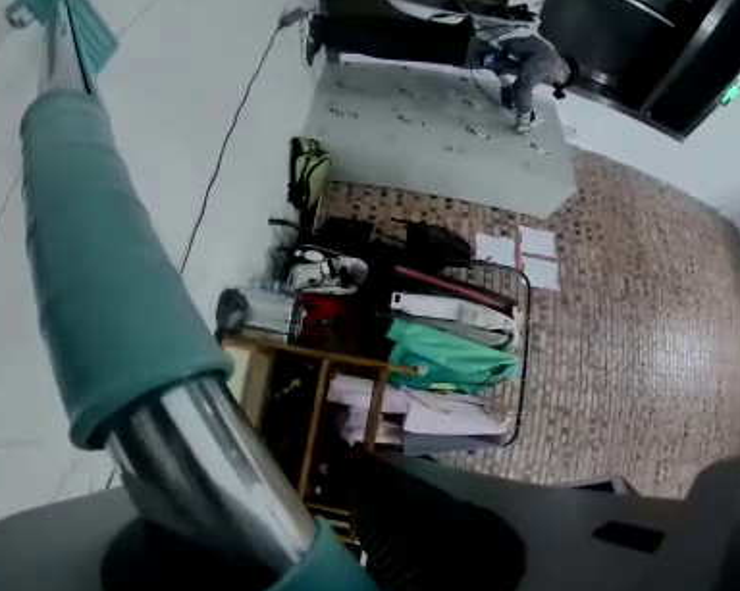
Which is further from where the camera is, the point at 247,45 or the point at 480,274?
the point at 480,274

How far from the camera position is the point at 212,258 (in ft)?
3.071

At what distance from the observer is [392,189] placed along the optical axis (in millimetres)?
2037

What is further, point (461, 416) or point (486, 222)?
point (486, 222)

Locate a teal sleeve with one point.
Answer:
(95,255)

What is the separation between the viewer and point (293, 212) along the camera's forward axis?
1.754m

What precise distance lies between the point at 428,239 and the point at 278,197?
847 mm

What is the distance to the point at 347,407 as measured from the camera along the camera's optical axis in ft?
4.303

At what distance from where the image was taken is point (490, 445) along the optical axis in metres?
1.266

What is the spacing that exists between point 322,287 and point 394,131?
109.9cm

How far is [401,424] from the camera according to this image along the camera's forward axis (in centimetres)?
131.1

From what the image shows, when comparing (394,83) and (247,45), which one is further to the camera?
(394,83)

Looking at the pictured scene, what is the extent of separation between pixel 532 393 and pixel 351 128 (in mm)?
2013

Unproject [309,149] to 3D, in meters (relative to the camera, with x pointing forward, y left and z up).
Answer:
(1.546, 0.324, 0.846)

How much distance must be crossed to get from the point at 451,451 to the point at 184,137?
157.8 centimetres

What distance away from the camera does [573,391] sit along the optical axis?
1.763 metres

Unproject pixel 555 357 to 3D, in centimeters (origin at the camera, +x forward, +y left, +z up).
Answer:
(181.5, -124.5, -39.4)

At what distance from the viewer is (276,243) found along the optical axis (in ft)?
4.982

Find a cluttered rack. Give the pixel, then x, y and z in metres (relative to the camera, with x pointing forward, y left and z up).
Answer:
(392, 332), at (1.312, -0.101, -0.164)
